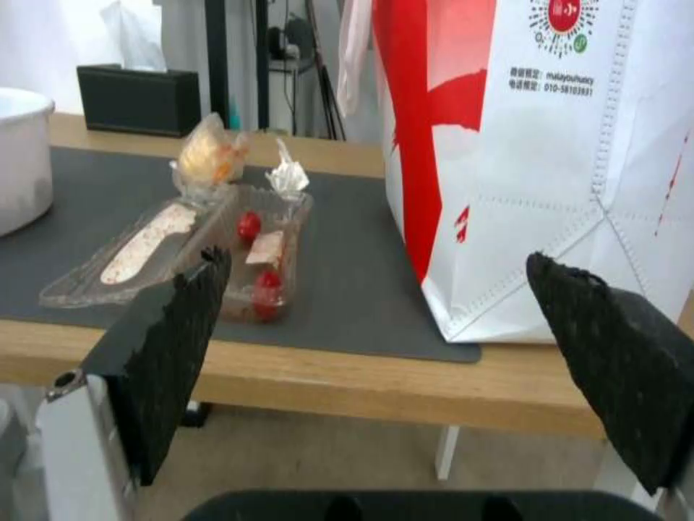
depth order the black tissue box at <138, 98> vs the point at <499, 136> - farther:
the black tissue box at <138, 98>
depth of the crumpled white tissue at <288, 176>:
520mm
the red-and-white takeout bag at <550, 159> distance to camera:
264mm
